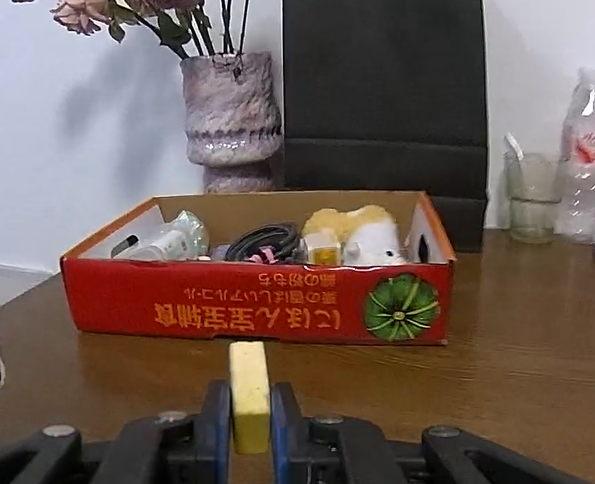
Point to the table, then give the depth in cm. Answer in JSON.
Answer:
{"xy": [531, 361], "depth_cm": 36.1}

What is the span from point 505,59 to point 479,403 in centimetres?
47.2

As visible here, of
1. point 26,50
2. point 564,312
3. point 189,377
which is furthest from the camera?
point 26,50

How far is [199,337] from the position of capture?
0.417 metres

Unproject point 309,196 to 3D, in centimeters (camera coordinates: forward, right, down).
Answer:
(59.1, 1.4, -5.1)

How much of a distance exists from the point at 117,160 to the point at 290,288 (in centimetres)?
59.2

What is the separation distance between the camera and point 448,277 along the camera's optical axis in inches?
14.57

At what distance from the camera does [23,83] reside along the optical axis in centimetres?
88.0

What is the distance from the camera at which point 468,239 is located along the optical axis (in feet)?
1.924

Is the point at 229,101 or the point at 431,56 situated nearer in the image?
the point at 431,56

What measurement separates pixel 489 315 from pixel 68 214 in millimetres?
795

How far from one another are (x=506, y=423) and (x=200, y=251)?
0.367 meters

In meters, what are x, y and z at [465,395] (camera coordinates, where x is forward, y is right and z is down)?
(0.331, 0.115, 0.101)

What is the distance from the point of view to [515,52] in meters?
0.605

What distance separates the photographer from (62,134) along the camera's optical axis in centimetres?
88.5

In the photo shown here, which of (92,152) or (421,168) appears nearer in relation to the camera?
(421,168)

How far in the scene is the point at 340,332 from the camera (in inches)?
15.57

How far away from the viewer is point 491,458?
81 mm
